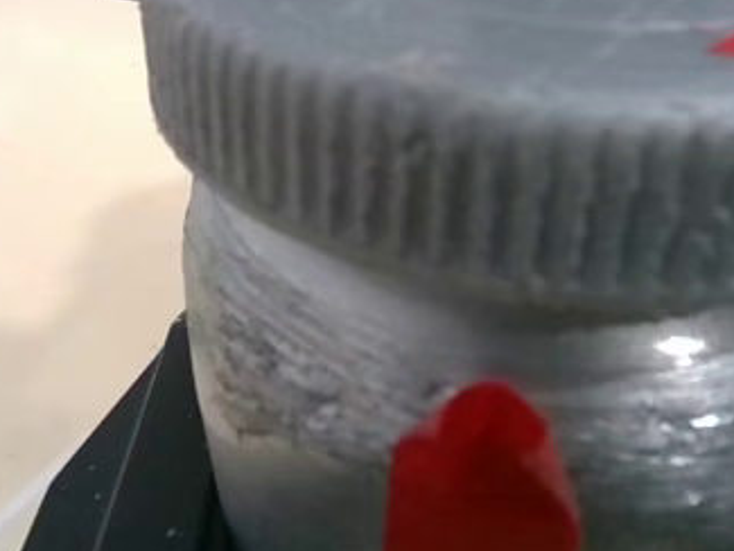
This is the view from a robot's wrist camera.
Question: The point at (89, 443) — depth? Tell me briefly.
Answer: The camera sees the point at (89, 443) at a depth of 69 millimeters.

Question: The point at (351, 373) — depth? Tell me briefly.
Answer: The camera sees the point at (351, 373) at a depth of 55 millimeters.

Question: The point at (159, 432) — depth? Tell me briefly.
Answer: The camera sees the point at (159, 432) at a depth of 69 millimeters.

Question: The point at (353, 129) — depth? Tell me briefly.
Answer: The camera sees the point at (353, 129) at a depth of 52 millimeters.

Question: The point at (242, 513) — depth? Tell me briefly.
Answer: The camera sees the point at (242, 513) at a depth of 62 millimeters.

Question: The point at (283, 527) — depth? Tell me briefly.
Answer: The camera sees the point at (283, 527) at a depth of 59 millimeters.

